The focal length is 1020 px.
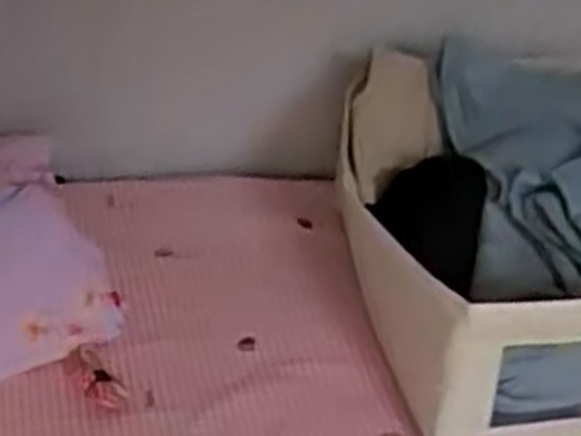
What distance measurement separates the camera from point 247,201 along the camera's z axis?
45.16 inches

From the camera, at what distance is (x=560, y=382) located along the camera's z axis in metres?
0.890

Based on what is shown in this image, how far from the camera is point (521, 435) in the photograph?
35.24 inches

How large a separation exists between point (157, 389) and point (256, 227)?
244 millimetres

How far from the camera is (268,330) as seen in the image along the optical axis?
0.994 meters

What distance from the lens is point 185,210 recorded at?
1093mm

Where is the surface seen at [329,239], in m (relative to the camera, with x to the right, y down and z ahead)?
(0.037, 0.024, 1.122)

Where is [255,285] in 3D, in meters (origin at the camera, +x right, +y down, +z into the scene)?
(-0.036, 0.068, 1.043)

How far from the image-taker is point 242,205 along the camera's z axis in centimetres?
113.1

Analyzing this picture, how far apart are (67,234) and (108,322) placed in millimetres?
94

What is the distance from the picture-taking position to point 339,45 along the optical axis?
3.553ft

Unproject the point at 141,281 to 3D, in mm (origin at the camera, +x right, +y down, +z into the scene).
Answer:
(-149, 62, 1028)

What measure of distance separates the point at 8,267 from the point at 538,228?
0.468 metres

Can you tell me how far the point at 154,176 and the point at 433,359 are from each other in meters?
0.444

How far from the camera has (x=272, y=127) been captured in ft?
3.775

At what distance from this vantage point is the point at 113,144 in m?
1.095
